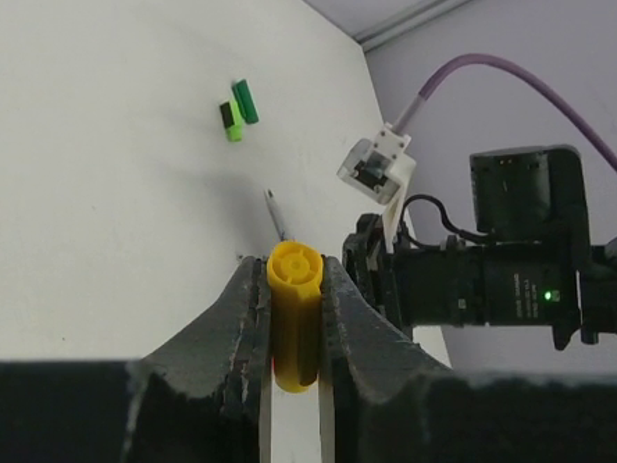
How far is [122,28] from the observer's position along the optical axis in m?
0.393

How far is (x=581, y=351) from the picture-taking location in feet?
2.355

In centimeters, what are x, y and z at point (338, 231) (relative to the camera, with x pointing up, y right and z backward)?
(0.1, 3.2, -58.9)

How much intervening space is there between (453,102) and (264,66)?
373mm

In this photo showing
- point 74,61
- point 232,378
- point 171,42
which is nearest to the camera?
point 232,378

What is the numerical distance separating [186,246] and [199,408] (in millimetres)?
348

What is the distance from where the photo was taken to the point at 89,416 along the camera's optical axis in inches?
1.29

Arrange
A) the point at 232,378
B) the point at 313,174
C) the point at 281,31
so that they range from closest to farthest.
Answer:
the point at 232,378
the point at 313,174
the point at 281,31

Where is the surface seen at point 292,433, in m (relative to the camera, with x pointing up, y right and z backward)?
(-0.153, -0.012, -0.423)

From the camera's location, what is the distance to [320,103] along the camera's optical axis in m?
0.651

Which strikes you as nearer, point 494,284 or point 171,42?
point 494,284

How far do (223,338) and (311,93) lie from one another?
1.903 feet

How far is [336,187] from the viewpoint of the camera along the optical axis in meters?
0.622

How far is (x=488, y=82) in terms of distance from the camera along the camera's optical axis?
2.618ft

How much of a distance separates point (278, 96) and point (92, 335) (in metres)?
0.344

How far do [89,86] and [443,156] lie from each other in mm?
590

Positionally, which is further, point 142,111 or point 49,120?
point 142,111

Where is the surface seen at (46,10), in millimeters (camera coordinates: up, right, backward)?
(142, -168, -337)

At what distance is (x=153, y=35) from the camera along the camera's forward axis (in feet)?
1.379

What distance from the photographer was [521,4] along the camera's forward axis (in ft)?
2.550

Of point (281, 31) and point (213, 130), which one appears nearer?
point (213, 130)

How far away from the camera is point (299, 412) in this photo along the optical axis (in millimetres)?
437

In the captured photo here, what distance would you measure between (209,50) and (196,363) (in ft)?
1.473
